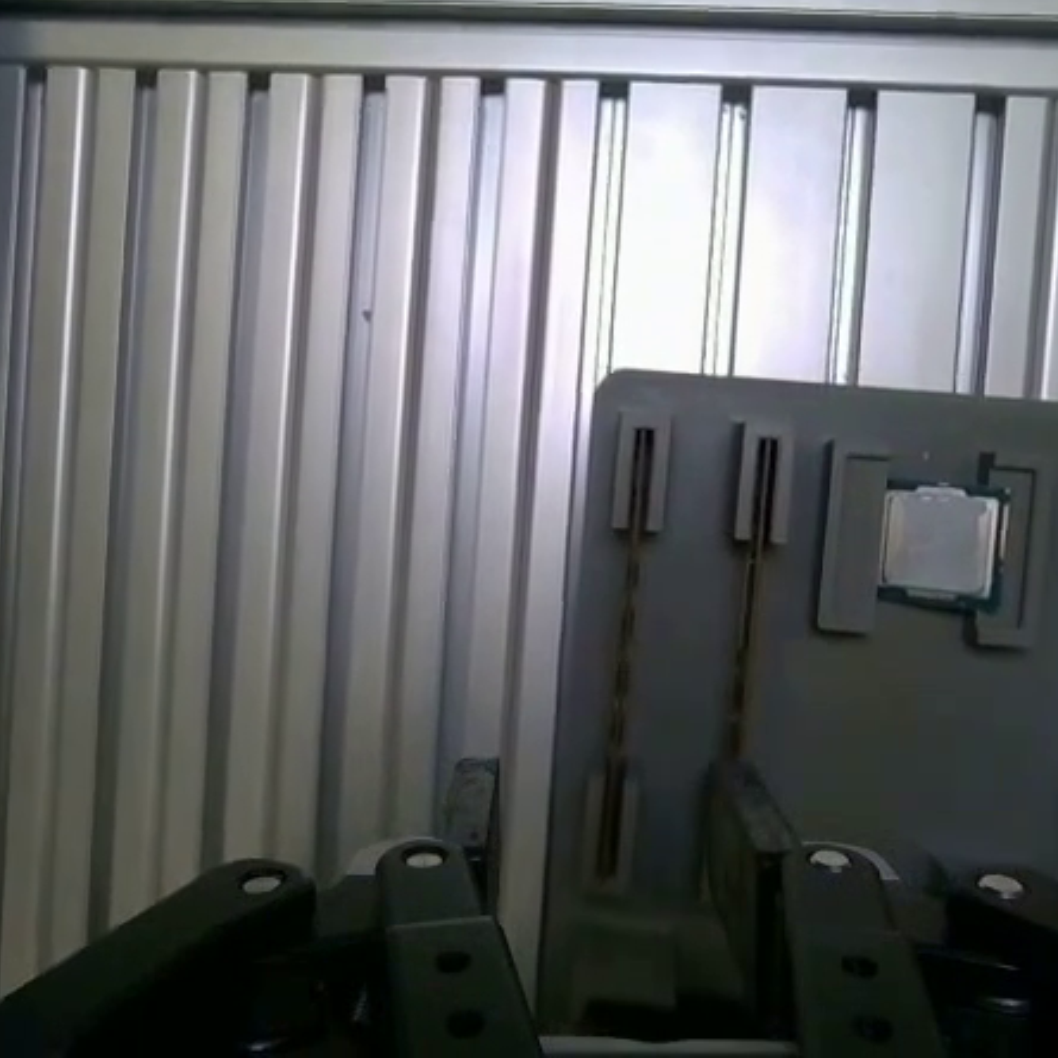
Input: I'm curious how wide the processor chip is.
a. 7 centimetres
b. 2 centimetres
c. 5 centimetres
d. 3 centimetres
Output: d
